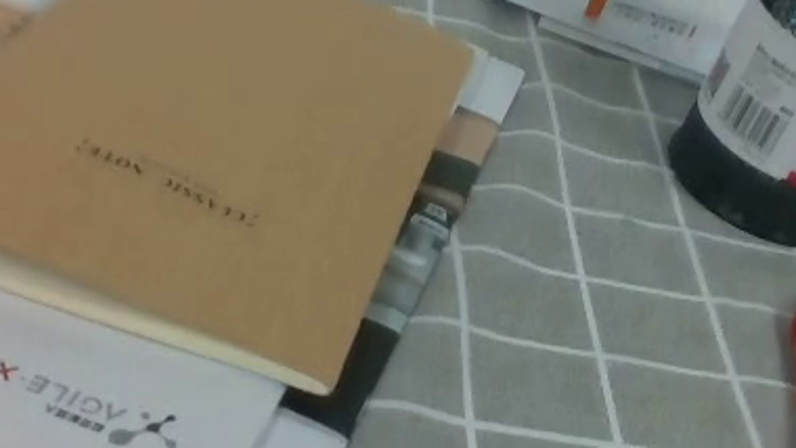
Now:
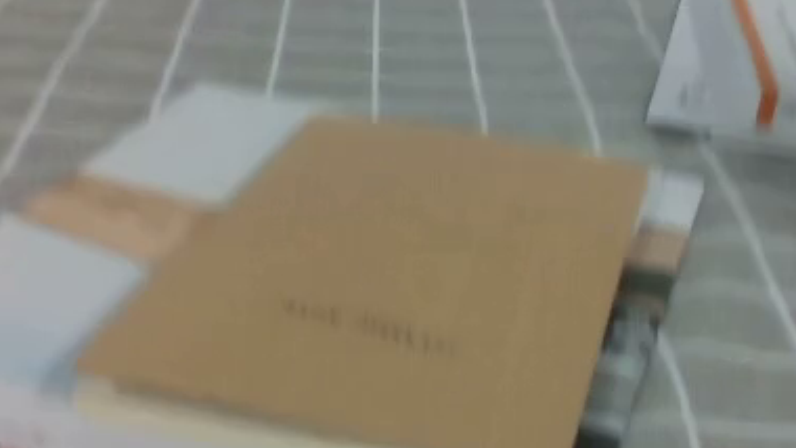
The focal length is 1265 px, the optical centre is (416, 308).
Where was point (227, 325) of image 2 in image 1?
[26, 163]
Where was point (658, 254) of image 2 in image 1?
[467, 146]
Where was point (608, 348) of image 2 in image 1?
[402, 242]
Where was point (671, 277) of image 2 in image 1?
[474, 172]
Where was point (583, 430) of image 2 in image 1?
[364, 325]
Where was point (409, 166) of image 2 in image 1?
[238, 6]
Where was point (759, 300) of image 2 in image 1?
[551, 208]
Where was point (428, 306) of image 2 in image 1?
[236, 174]
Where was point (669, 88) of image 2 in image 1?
out of view
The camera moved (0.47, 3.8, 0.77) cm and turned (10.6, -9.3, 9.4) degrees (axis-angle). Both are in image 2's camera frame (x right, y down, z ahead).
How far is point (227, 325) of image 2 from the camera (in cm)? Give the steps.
Same point in image 1: (26, 163)
Lens distortion: small
Without the rotation = (26, 163) rotated by (-10.6, 9.3, -9.4) degrees = (243, 445)
Disparity in y = 445 - 325 = 120 px
Pixels from centre = 445 - 308 = 137 px
Depth = (focal length * move down - pixels from centre * move ahead) / disparity = (1265 * 3.8 - 137 * 0.77) / 120 = (4807 - 105.49) / 120 = 4701.51 / 120 = 39.2 cm
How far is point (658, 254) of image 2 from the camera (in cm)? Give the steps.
Same point in image 1: (467, 146)
Lens distortion: small
Without the rotation = (467, 146) rotated by (-10.6, 9.3, -9.4) degrees = (666, 356)
Disparity in y = 356 - 254 = 102 px
Pixels from centre = 356 - 308 = 48 px
Depth = (focal length * move down - pixels from centre * move ahead) / disparity = (1265 * 3.8 - 48 * 0.77) / 102 = (4807 - 36.96) / 102 = 4770.04 / 102 = 46.8 cm
